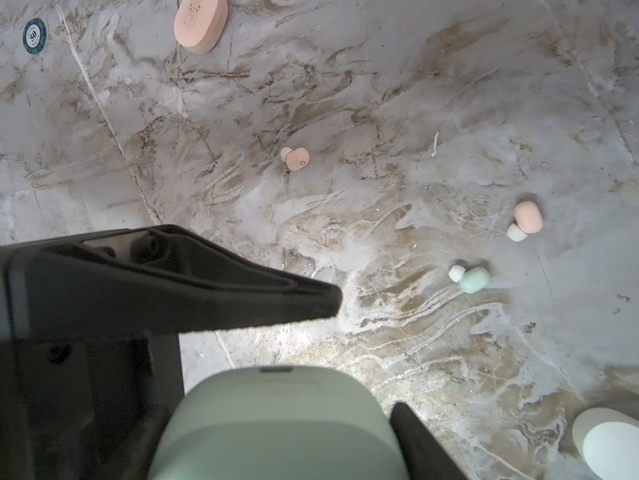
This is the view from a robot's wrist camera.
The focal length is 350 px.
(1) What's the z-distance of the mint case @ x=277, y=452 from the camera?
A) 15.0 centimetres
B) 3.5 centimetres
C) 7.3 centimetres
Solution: C)
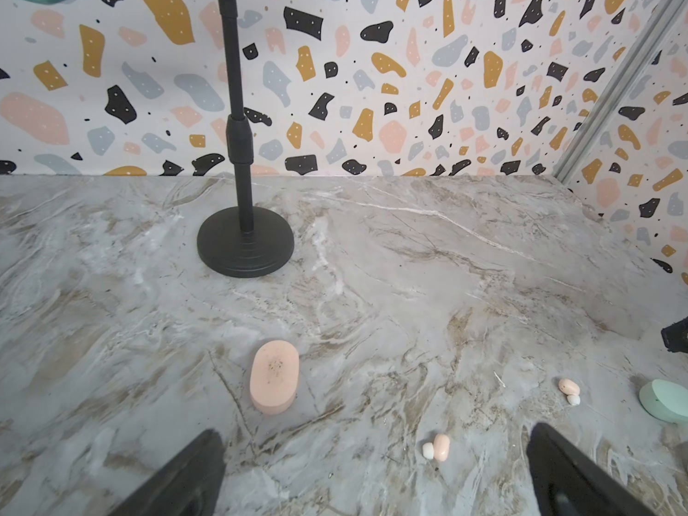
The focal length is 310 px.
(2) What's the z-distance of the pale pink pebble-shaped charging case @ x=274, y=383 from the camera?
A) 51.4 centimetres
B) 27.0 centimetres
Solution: B)
